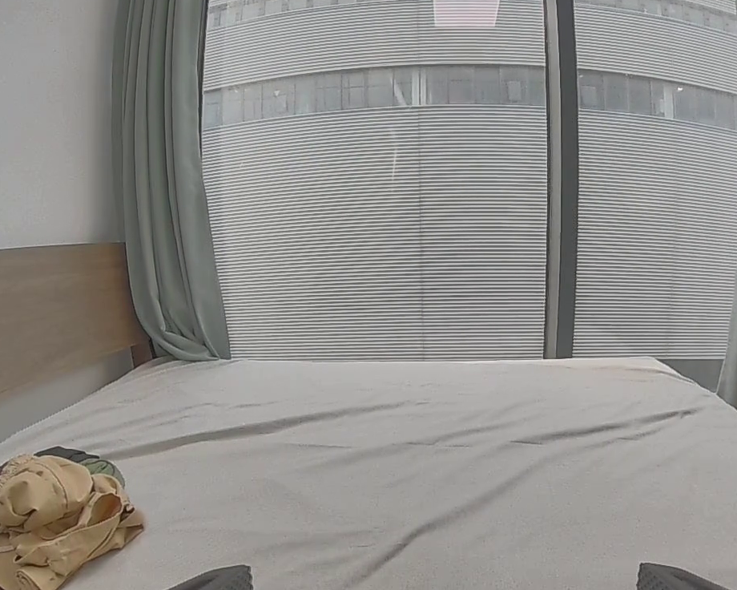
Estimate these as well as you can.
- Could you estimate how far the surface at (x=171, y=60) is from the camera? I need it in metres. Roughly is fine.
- 1.45 m
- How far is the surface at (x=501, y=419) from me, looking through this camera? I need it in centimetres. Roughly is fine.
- 88 cm
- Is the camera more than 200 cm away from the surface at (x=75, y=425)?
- no
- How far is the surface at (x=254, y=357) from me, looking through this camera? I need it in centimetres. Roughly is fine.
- 171 cm
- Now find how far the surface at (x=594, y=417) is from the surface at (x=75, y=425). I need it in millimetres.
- 1319 mm
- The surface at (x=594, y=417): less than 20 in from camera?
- no
